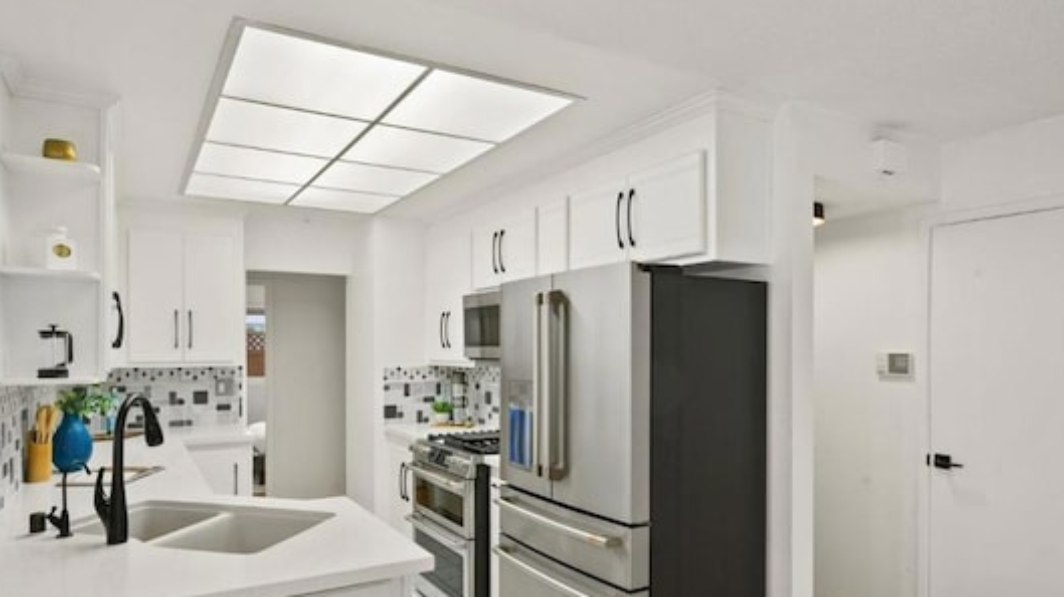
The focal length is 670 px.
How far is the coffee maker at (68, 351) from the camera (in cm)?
228.1
